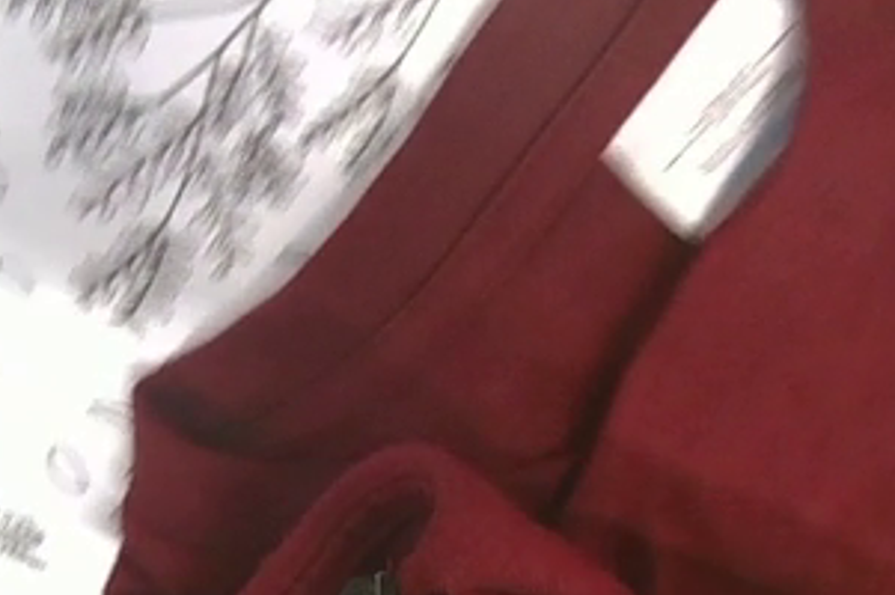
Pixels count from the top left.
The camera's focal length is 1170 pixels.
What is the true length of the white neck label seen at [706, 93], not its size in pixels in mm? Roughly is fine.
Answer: 34
